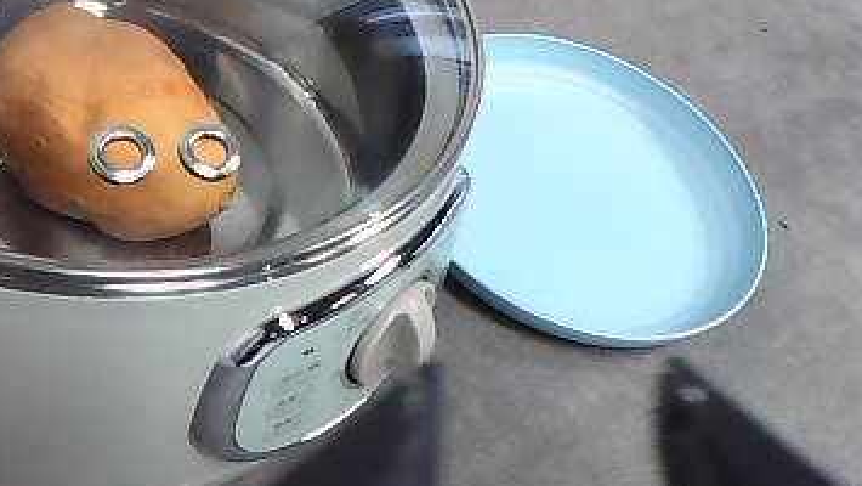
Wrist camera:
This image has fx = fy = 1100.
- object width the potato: 3.5 inches
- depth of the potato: 14.1 inches
